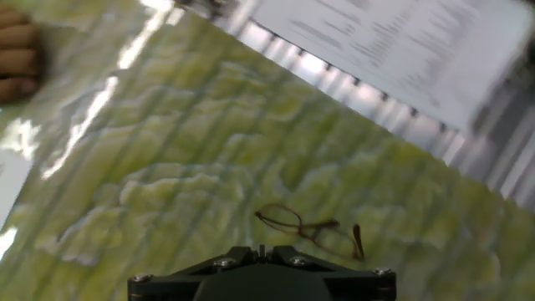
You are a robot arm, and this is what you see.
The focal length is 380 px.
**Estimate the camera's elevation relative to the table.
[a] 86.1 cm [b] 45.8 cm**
[b] 45.8 cm

